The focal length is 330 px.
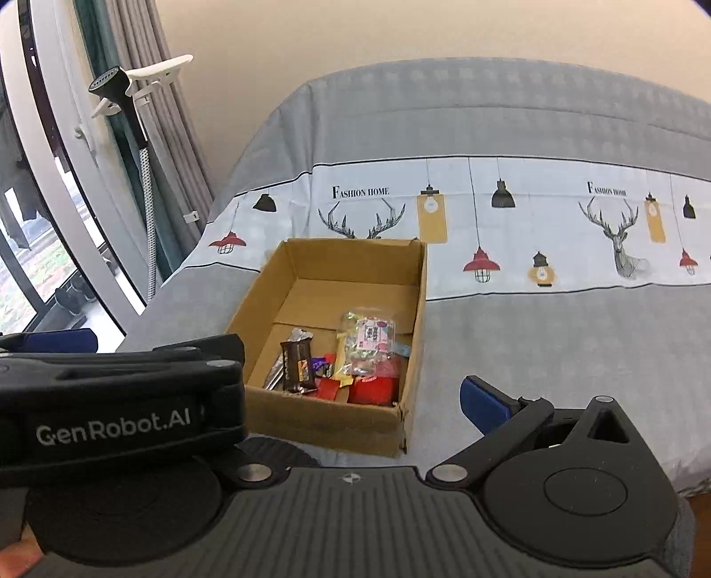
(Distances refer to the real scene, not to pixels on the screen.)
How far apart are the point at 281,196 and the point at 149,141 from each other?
1.506 ft

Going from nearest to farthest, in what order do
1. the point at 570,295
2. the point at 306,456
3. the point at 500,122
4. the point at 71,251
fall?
the point at 306,456 → the point at 570,295 → the point at 500,122 → the point at 71,251

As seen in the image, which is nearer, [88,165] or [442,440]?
[442,440]

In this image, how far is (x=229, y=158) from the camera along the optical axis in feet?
3.58

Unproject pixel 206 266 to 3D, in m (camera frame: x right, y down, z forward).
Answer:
(-0.281, -0.064, 0.586)

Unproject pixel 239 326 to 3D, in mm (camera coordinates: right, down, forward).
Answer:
(-192, 44, 527)

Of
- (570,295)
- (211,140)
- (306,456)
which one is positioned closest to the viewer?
(306,456)

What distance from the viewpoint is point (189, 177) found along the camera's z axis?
1025 mm

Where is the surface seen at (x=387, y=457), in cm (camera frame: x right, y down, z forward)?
(4.7, 22.7, 44.1)

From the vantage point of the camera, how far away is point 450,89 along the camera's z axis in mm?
659

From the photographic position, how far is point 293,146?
2.547 ft

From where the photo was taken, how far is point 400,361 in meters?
0.53

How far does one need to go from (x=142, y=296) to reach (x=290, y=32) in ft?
3.66

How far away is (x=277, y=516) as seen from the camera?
0.04 m

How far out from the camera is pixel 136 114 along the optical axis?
655mm

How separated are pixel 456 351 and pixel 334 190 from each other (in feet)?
1.48

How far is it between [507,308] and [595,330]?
0.19 meters

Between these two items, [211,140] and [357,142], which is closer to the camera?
[357,142]

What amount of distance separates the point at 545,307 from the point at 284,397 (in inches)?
20.34

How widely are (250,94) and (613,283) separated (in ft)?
3.86

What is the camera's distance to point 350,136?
728 millimetres

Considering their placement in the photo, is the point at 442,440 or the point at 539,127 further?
the point at 539,127

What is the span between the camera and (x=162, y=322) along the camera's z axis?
19.24 inches
